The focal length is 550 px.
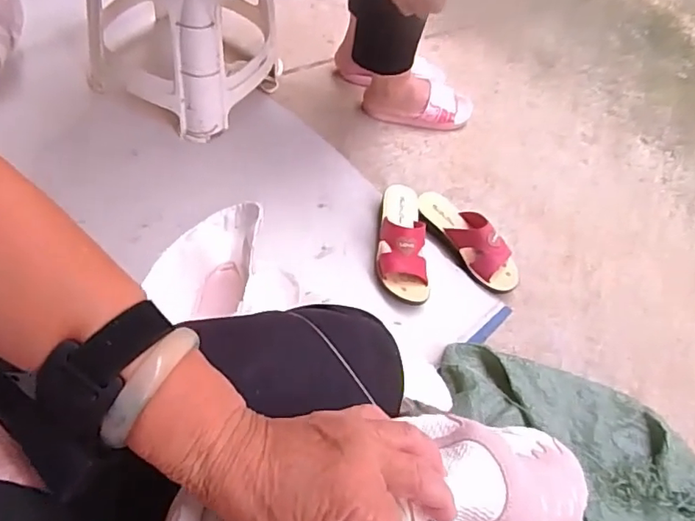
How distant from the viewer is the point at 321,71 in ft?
3.940

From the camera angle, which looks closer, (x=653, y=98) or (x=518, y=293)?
(x=518, y=293)

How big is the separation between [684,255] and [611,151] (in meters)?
0.282

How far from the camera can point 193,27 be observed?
0.863 meters

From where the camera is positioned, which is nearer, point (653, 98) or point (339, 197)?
point (339, 197)

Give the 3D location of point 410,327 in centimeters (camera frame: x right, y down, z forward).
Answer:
(10.3, 11.1, 90.4)

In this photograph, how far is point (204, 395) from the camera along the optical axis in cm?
26.7

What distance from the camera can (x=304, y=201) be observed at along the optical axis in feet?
3.235

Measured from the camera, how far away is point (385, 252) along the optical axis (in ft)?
2.994

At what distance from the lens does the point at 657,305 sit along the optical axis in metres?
1.050

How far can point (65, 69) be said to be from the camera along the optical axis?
1.047 meters

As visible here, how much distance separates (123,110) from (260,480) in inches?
36.62

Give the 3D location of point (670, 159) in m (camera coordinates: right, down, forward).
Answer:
(0.735, -0.230, 1.284)

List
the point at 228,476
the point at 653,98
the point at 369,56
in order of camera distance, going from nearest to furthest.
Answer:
the point at 228,476
the point at 369,56
the point at 653,98

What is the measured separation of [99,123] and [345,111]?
47.6cm

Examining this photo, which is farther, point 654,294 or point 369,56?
point 654,294

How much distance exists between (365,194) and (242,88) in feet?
0.995

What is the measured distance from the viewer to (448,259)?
980 mm

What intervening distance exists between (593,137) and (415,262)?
2.097ft

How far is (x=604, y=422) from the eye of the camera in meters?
0.870

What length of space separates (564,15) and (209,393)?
1.568 meters

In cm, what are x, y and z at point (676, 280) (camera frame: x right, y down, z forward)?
(63.8, 4.0, 108.9)

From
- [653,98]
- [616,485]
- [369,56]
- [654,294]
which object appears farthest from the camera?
[653,98]
